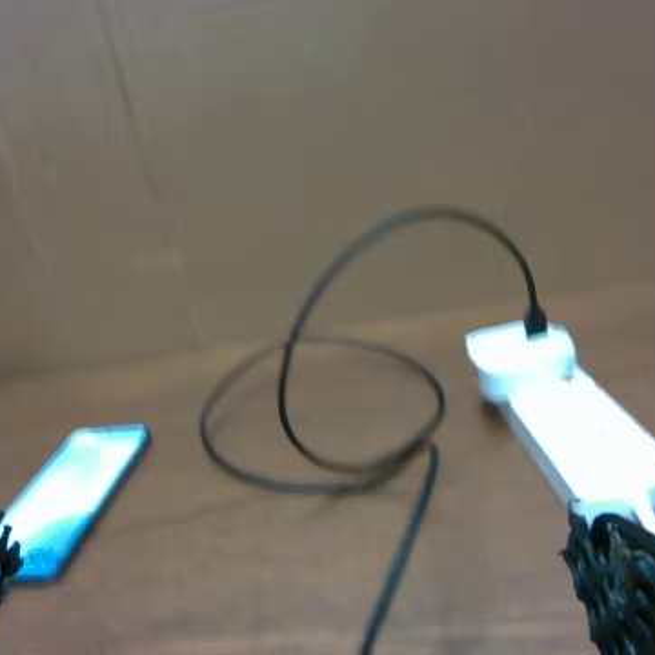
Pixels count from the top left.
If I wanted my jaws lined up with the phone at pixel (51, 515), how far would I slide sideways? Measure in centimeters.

left 17.8

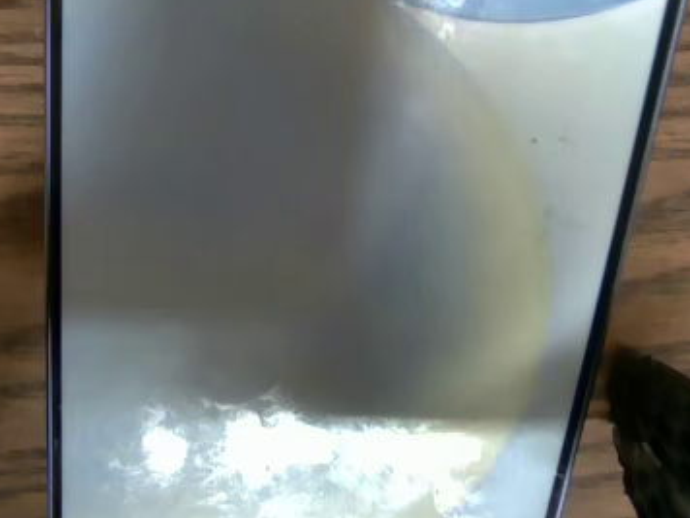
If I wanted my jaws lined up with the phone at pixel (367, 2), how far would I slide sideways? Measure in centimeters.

right 1.1

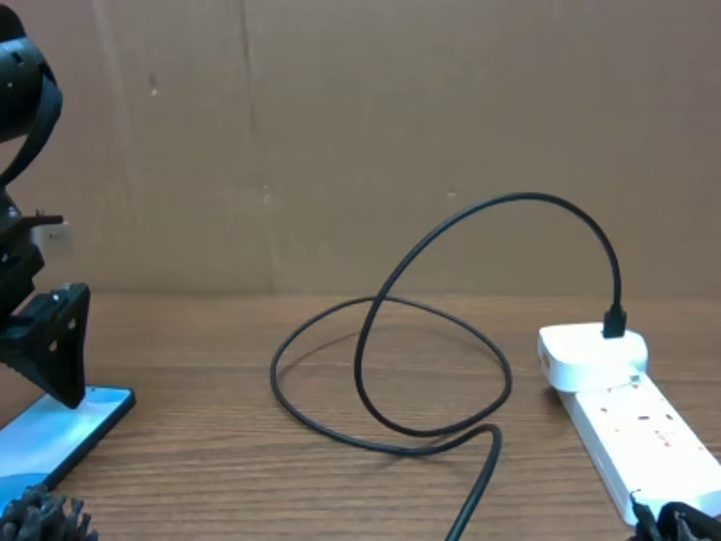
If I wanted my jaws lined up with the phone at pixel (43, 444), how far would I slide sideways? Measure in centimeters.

left 23.1

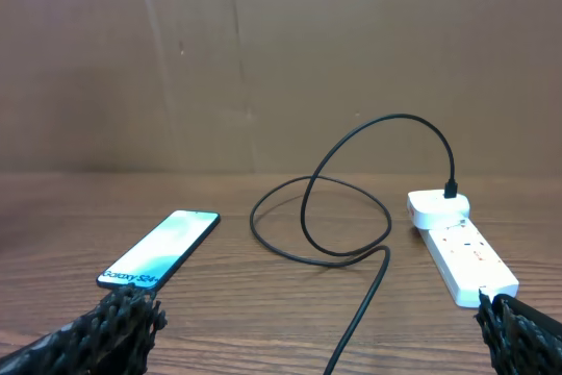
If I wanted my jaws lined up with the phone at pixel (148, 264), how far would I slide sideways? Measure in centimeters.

left 20.8

